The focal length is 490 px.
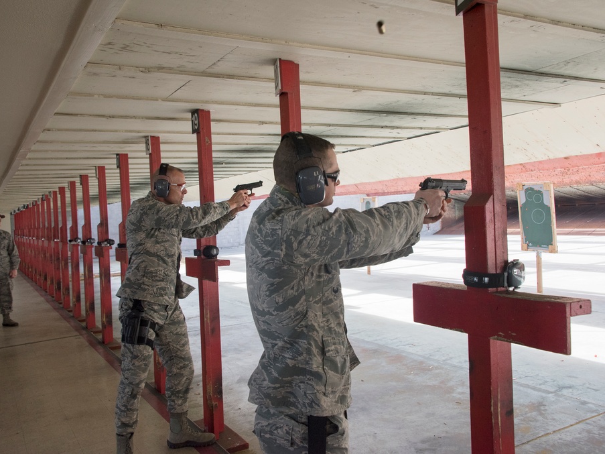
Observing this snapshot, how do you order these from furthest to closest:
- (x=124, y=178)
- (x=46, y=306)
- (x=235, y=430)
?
1. (x=46, y=306)
2. (x=124, y=178)
3. (x=235, y=430)

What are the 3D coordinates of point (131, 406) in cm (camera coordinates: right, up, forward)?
(-101, -106, 289)

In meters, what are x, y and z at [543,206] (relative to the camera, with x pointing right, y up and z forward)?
(4.08, 0.35, 8.42)

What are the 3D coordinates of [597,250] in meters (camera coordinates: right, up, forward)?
(7.96, -0.63, 13.41)

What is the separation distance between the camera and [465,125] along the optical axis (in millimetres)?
5133

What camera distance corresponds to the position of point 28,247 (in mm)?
15649

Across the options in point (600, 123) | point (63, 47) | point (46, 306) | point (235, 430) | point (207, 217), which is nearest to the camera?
point (63, 47)

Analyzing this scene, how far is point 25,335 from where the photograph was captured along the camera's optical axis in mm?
6866

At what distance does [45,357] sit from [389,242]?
18.1 ft

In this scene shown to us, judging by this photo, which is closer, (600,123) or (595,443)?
(595,443)

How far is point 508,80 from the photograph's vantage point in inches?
135

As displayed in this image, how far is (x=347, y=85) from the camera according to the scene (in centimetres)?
326

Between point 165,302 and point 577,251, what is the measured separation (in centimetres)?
1342

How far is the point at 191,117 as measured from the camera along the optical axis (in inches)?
148

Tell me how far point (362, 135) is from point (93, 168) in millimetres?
3903

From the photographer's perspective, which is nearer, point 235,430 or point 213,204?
point 213,204

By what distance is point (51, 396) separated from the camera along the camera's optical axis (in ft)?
14.4

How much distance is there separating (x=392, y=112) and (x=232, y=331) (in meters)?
3.93

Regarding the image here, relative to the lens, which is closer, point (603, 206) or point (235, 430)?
point (235, 430)

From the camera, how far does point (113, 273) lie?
15.4 meters

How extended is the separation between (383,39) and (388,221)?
1.33 m

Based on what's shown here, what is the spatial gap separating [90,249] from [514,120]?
18.9 feet

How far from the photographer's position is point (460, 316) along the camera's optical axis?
5.16 ft
